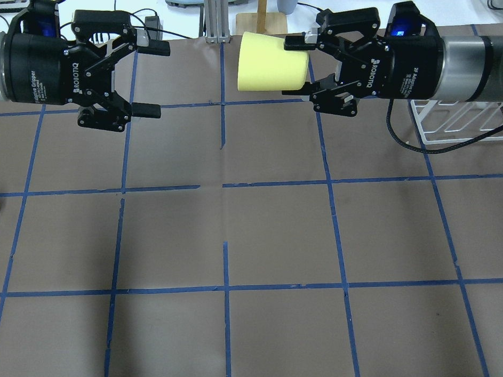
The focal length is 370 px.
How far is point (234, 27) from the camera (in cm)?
118.9
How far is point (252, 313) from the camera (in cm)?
76.1
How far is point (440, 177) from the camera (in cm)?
86.6
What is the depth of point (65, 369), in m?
0.739
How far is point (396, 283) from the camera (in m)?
0.772
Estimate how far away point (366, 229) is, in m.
0.825
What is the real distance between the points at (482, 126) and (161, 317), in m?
0.877
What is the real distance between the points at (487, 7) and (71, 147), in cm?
132.4
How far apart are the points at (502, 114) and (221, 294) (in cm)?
80.0
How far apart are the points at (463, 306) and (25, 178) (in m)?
1.017
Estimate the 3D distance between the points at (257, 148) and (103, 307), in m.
0.505
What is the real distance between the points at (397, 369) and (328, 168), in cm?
43.9
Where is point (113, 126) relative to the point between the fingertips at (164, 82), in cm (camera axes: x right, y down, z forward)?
-6.9, 5.0, 2.6
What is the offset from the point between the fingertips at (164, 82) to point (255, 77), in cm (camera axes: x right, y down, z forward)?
11.4, -0.8, 0.6
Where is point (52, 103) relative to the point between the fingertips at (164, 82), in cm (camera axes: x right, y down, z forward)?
-12.2, 3.5, -3.7
